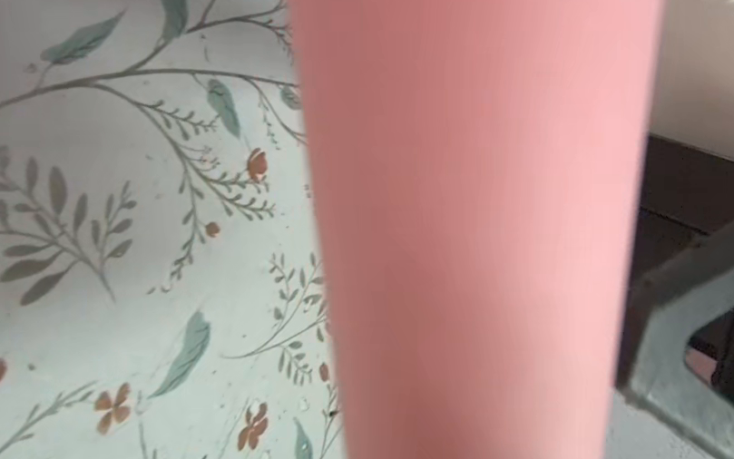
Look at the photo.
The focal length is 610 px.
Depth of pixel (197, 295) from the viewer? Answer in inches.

8.9 inches.

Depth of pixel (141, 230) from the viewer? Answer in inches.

8.0 inches.

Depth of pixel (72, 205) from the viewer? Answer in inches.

7.2 inches.

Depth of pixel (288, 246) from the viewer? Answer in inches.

10.6 inches.

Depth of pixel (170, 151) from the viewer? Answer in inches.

8.3 inches.

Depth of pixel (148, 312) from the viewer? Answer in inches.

8.3 inches.

